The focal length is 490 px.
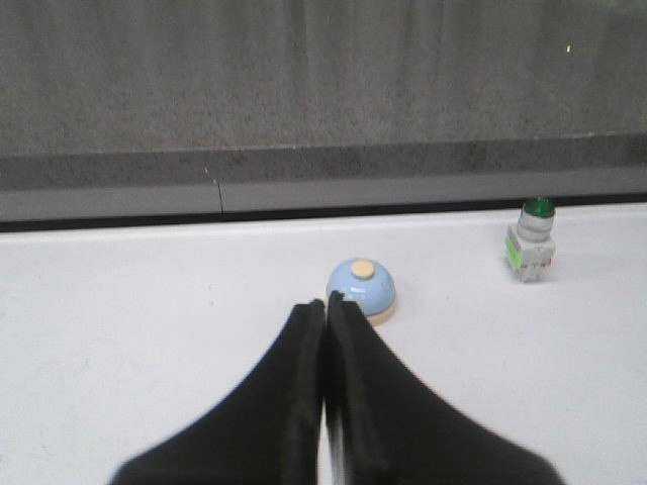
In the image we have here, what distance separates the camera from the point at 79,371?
0.393 meters

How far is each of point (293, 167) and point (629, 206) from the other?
37.2 cm

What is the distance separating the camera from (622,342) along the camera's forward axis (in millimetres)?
409

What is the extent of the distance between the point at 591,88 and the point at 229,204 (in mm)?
433

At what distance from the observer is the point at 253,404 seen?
2.92 inches

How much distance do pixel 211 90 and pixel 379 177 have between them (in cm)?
23.0

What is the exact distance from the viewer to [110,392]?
37.7 cm

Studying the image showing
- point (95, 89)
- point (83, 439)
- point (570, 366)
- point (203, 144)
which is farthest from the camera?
point (95, 89)

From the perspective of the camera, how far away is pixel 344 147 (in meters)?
0.480

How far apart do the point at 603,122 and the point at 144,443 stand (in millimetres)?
507

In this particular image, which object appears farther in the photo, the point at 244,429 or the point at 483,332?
the point at 483,332

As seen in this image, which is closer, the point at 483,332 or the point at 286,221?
the point at 483,332

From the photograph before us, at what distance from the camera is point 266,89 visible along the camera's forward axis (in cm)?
58.5

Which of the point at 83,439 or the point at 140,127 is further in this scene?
the point at 140,127

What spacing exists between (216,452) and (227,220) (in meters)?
0.500

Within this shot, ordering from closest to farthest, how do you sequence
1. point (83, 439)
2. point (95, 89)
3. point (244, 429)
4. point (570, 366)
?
point (244, 429), point (83, 439), point (570, 366), point (95, 89)

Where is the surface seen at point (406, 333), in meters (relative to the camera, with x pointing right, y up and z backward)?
(0.070, -0.097, -0.421)

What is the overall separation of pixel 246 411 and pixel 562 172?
534mm

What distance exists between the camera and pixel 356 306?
117 millimetres

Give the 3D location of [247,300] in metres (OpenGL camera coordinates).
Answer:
(-0.070, -0.073, -0.450)

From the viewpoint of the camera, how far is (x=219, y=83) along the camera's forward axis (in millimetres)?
599

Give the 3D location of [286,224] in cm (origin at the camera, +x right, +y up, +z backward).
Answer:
(-4.1, -0.5, -53.5)

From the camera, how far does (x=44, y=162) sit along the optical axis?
0.469 metres
